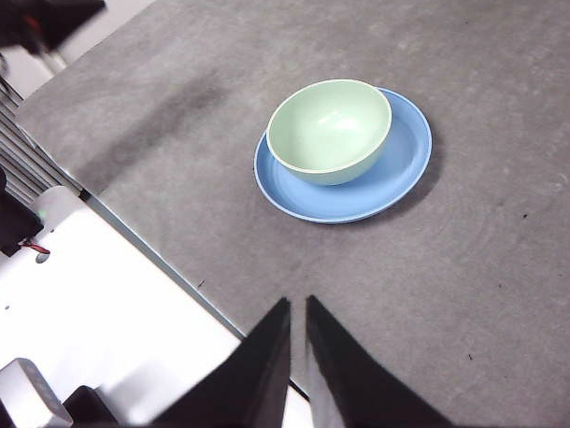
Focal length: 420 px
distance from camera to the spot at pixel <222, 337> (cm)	41.1
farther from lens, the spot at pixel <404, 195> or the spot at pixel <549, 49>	spot at pixel <549, 49>
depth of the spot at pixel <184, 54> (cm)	69.7
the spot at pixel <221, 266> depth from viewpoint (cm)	45.5
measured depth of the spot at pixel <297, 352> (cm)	38.4
